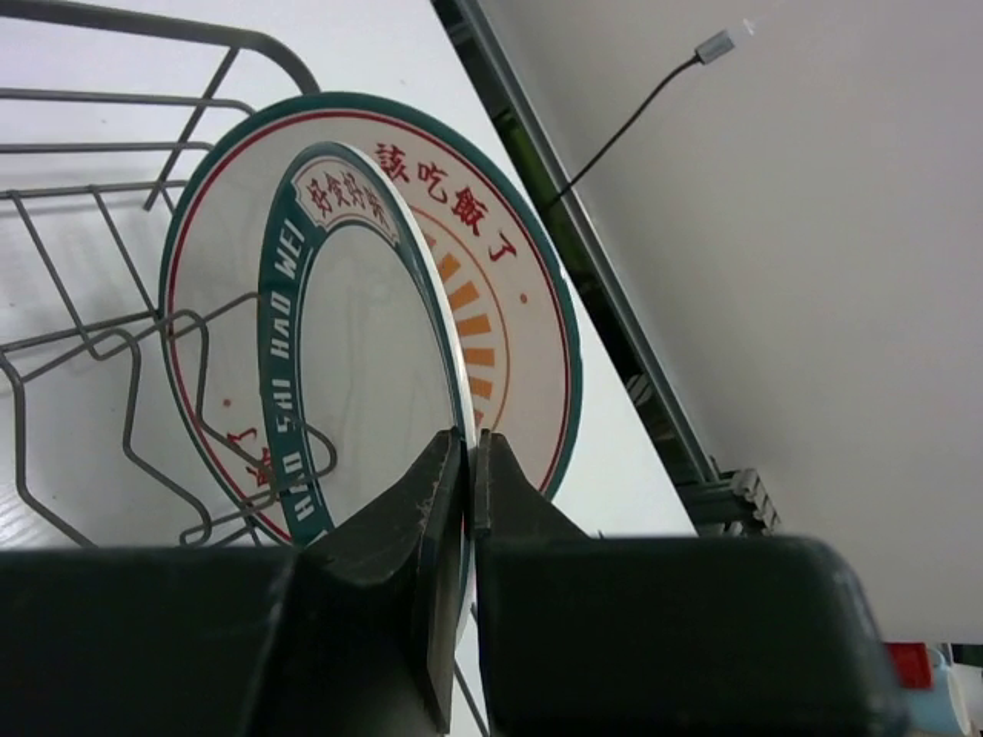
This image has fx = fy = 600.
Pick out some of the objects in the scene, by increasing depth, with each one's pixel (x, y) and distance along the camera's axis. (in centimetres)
1. metal wire dish rack: [105, 114]; 30.5 cm
2. black usb cable: [721, 43]; 55.0 cm

